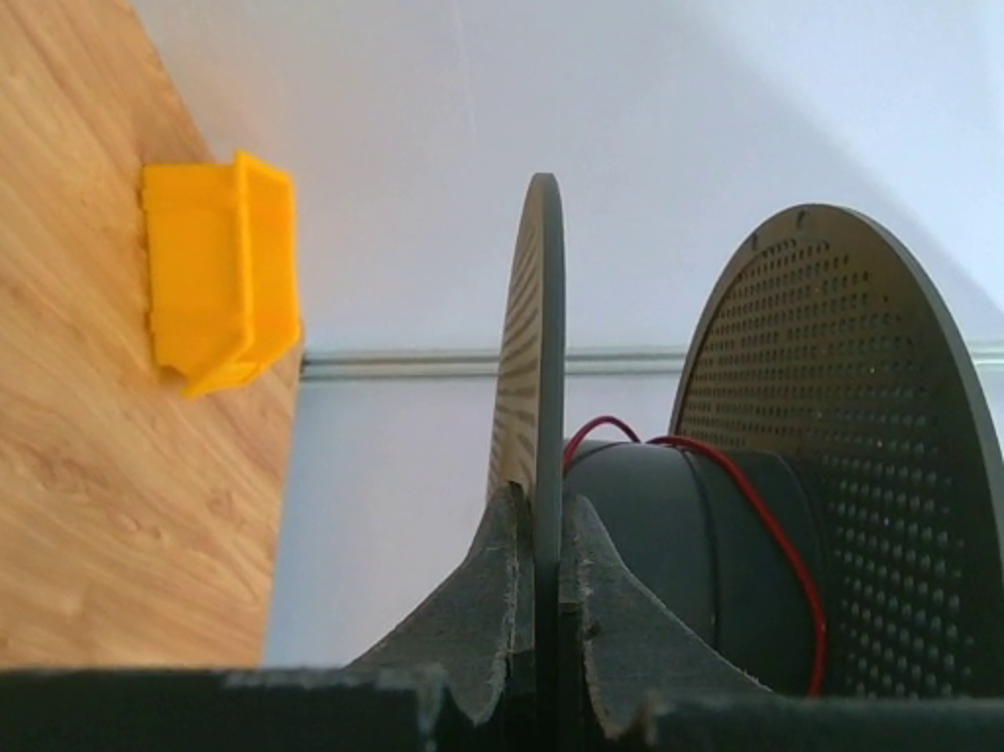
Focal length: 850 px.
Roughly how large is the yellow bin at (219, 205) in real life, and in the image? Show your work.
Physical span ≈ 17.8 cm
Edges: (215, 165), (229, 388)
Span in the image = √((229 − 215)² + (388 − 165)²) = 223 px
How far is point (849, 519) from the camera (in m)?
0.159
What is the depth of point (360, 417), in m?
1.058
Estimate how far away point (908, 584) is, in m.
0.138
